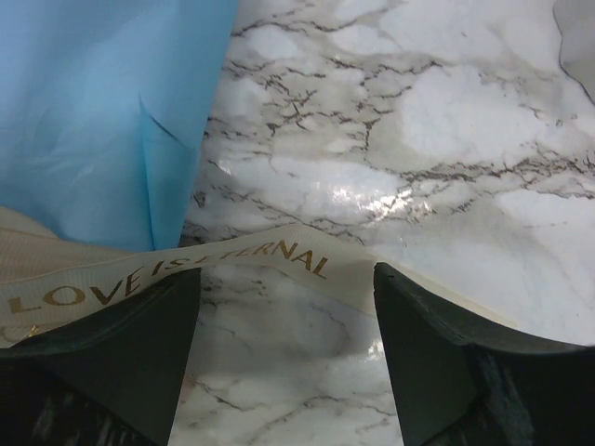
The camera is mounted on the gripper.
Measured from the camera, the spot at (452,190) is 6.4 inches away.
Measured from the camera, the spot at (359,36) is 6.2 inches away.
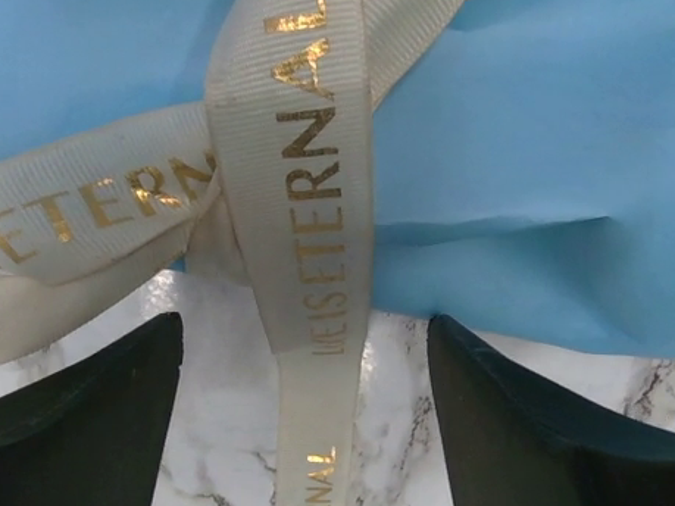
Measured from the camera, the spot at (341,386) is 7.5 inches away.
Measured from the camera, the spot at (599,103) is 4.5 inches away.
